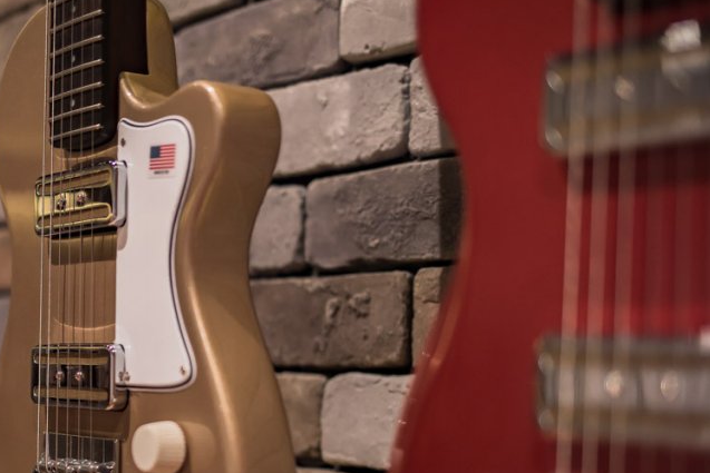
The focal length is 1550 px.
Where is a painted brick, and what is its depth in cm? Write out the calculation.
Location: (337, 319)
Endpoints: (258, 315), (409, 322)
Apparent size = sqrt((409 - 258)^2 + (322 - 315)^2) = 151 px
Actual size: about 9.2 cm
Depth = focal length * actual size / apparent size = 1550 * 9.2 / 151 = 94.4 cm
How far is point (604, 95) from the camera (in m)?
0.652
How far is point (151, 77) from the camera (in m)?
0.895
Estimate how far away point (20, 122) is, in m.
0.966
